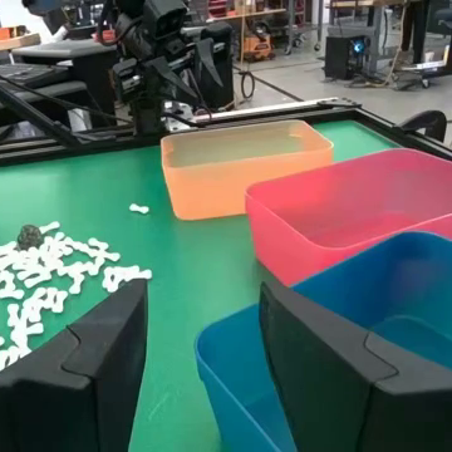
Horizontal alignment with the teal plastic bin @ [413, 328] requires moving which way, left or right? Right.
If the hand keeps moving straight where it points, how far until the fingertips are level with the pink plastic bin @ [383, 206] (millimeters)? 300 mm.
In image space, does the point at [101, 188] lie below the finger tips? No.
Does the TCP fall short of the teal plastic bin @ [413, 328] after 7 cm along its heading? Yes.
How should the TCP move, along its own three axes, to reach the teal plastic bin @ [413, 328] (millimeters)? Right 164 mm, down 112 mm, forward 148 mm.
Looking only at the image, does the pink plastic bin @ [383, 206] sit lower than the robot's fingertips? No.
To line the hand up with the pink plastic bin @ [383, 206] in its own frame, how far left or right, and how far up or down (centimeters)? Right 21.0 cm, down 7.0 cm.
